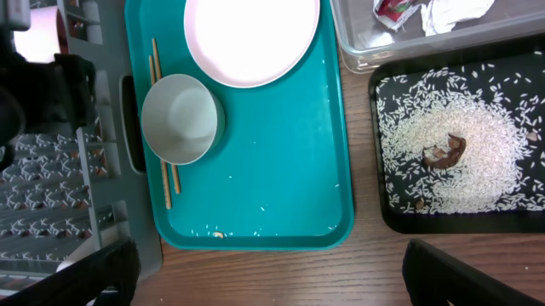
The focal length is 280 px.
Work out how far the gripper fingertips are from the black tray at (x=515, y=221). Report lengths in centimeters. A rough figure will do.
approx. 33 cm
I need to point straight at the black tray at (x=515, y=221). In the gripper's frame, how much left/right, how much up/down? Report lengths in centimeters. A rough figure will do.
right: 26 cm and down: 12 cm
